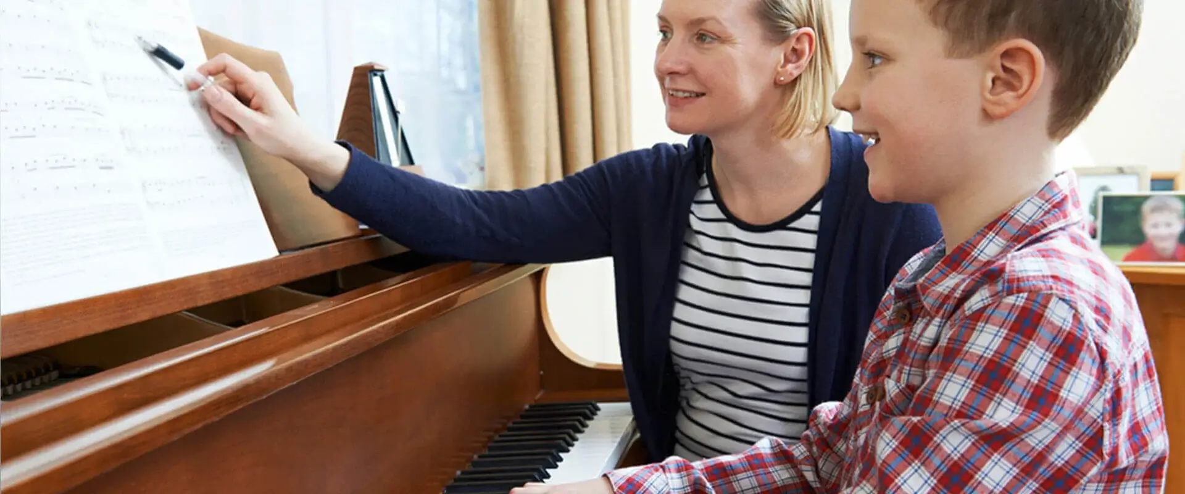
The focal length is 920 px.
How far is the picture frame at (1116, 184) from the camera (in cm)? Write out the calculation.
Edges: (1078, 188), (1150, 188)
True size ≈ 19.3 cm
Size in pixels = 1150 - 1078 = 72 px
Depth = focal length * true size / size in pixels = 920 * 19.3 / 72 = 246.6 cm
